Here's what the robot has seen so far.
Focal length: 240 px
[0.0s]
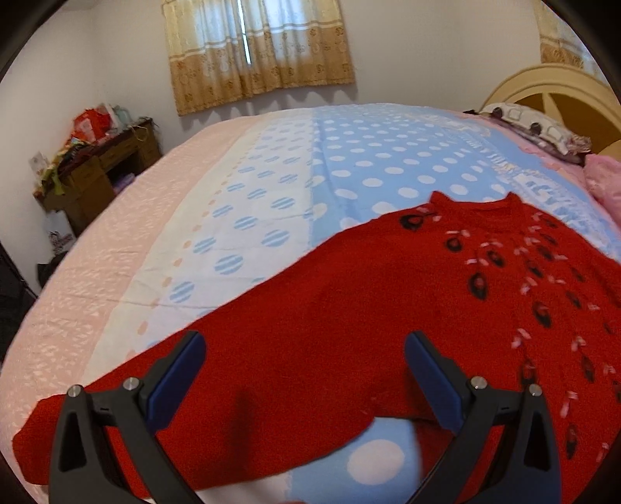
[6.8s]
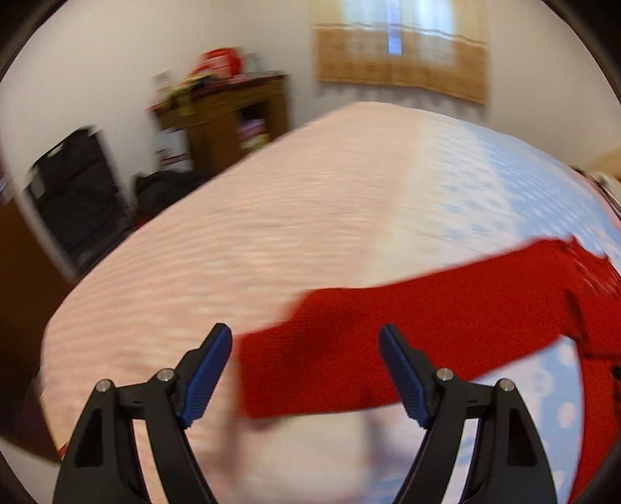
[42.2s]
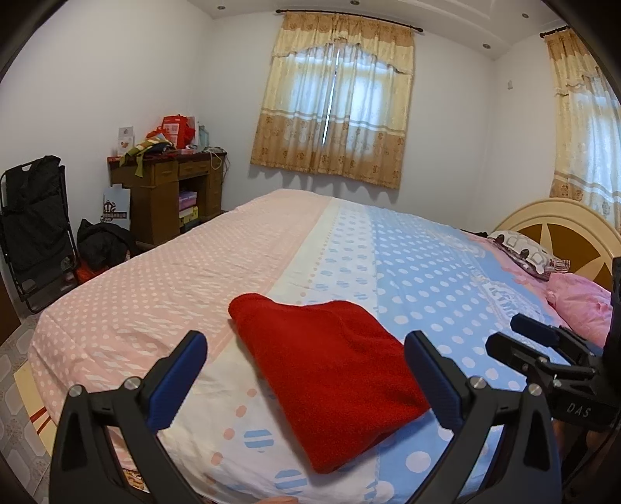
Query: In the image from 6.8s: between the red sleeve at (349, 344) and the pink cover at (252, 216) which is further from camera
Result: The pink cover
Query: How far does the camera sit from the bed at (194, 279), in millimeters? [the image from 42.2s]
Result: 420 millimetres
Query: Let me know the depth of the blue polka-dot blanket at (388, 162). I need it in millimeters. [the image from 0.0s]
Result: 372 millimetres
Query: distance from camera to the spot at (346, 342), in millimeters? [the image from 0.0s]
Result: 151 millimetres
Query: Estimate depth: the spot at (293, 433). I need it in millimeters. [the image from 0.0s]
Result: 113 millimetres
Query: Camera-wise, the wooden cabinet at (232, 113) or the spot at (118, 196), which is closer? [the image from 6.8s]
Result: The spot at (118, 196)
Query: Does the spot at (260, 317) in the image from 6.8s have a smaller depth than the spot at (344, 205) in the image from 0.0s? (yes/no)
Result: Yes
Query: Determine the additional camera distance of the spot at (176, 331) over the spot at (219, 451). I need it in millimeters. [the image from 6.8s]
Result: 74 millimetres
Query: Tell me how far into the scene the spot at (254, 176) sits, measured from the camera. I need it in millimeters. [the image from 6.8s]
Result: 409 millimetres
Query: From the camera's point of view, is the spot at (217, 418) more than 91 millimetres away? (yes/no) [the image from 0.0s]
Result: Yes
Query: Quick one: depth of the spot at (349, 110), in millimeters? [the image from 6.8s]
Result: 862 millimetres
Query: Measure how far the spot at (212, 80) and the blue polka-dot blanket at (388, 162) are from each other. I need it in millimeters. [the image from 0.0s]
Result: 1912 millimetres
